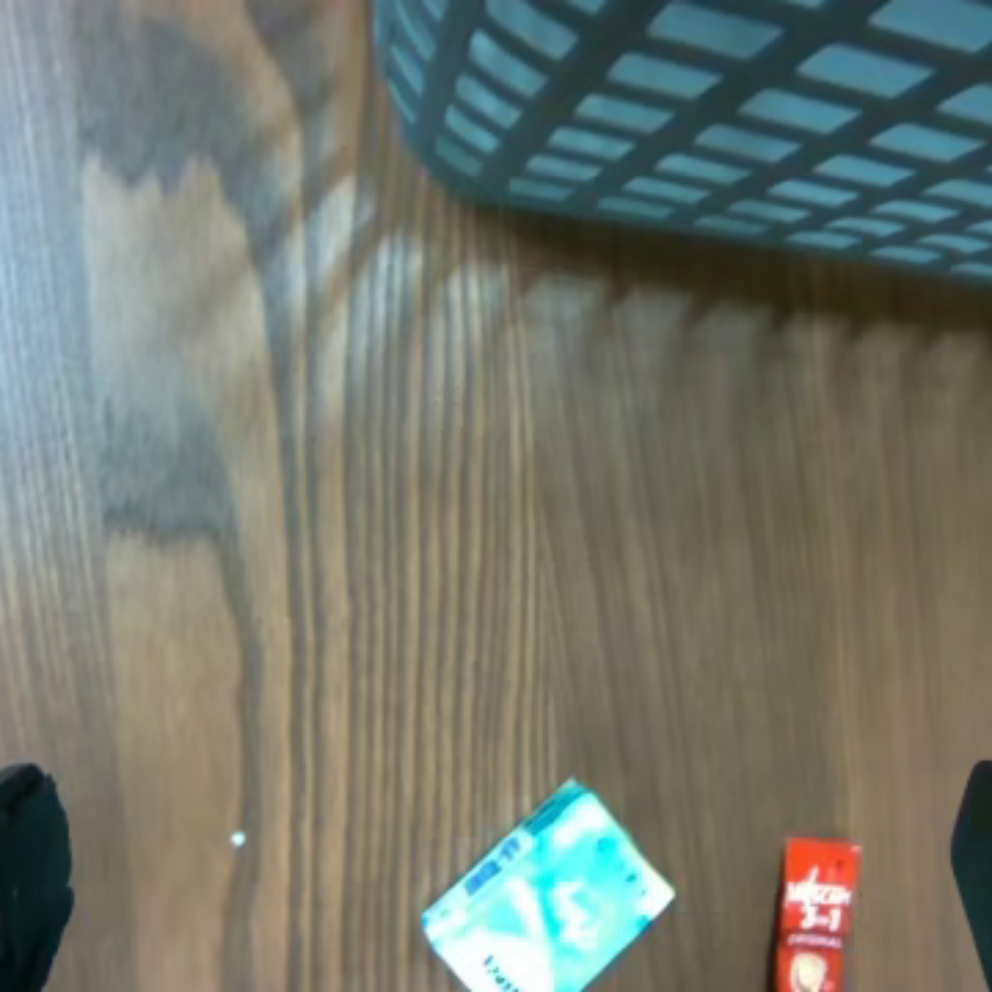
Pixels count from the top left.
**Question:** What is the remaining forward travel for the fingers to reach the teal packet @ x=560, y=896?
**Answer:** about 14.6 centimetres

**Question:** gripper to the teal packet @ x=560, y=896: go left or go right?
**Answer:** right

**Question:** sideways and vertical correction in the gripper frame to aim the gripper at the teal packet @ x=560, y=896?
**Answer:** 1.7 centimetres to the right, then 18.7 centimetres down

